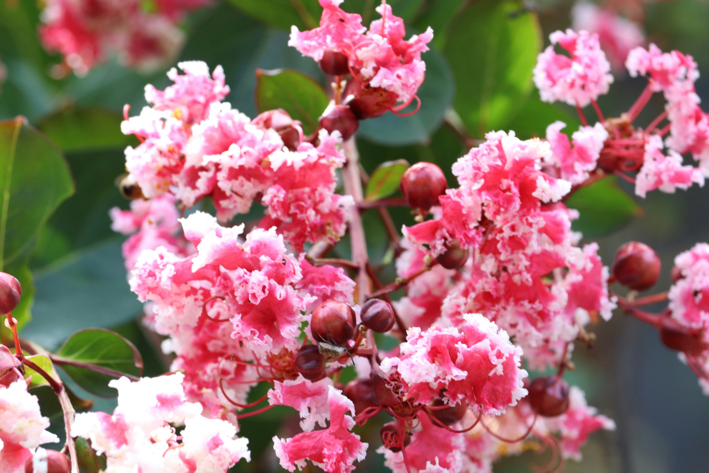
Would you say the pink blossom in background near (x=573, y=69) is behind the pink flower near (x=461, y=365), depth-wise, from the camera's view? Yep
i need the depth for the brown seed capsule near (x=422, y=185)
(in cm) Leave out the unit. 20.2
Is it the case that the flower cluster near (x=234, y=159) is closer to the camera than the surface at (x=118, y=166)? Yep
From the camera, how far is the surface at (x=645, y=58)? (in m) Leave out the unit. 0.222
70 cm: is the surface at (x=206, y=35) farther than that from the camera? Nope
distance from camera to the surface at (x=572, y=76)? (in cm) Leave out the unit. 21.6
